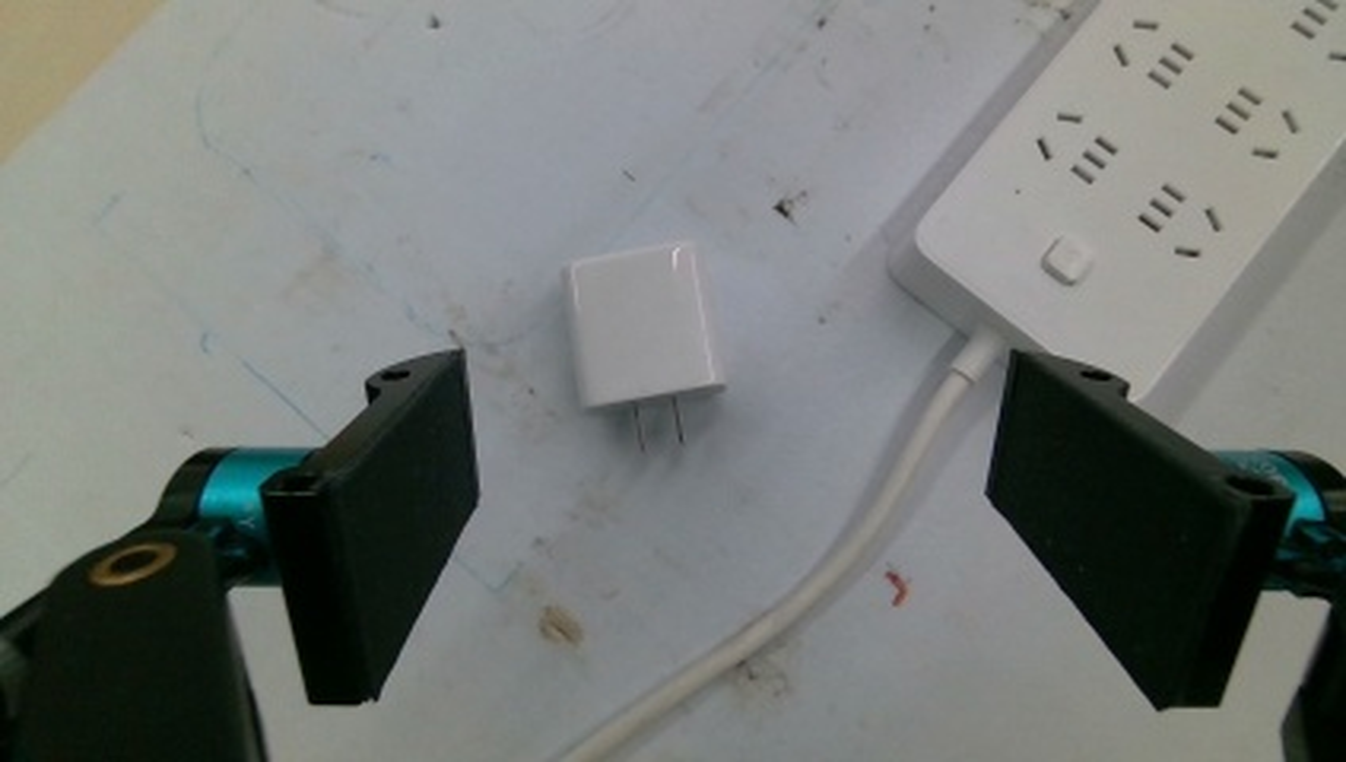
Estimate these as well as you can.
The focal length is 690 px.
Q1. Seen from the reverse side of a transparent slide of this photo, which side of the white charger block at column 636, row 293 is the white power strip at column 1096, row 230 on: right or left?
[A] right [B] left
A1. B

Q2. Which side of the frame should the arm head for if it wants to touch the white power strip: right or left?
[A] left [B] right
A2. B

